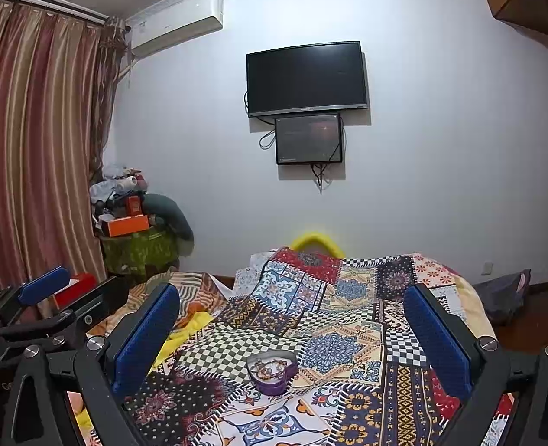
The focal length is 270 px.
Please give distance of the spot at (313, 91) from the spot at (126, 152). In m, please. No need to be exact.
1.63
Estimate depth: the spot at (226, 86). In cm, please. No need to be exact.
164
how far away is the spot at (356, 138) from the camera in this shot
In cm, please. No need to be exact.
148
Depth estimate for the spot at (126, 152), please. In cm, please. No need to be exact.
201
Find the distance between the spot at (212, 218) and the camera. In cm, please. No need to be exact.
188
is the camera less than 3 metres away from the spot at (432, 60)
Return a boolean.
True
